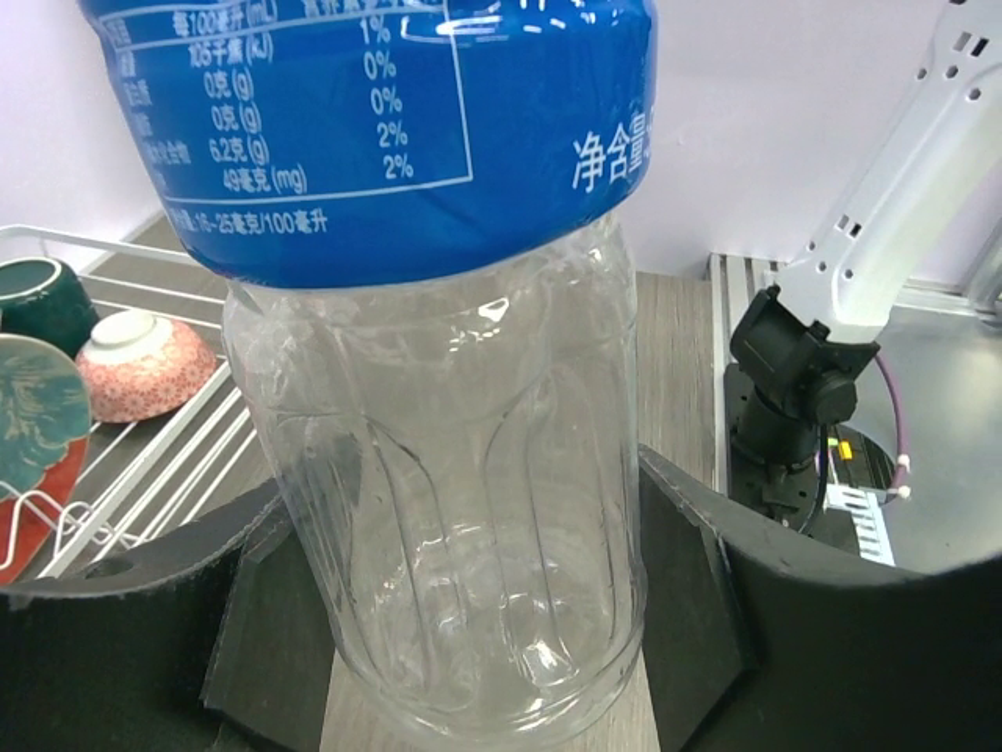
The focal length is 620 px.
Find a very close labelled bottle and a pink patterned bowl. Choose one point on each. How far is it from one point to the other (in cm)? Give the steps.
Very close labelled bottle: pixel (398, 173), depth: about 5.8 cm
Pink patterned bowl: pixel (144, 364), depth: about 50.0 cm
Gap across the image: about 28.3 cm
Depth gap = 50.0 - 5.8 = 44.2 cm
Distance = sqrt(gap across the image^2 + depth gap^2) = sqrt(28.3^2 + 44.2^2) = 52.5 cm
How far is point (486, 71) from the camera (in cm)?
5.6
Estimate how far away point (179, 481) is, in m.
0.482
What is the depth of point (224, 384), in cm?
56.8
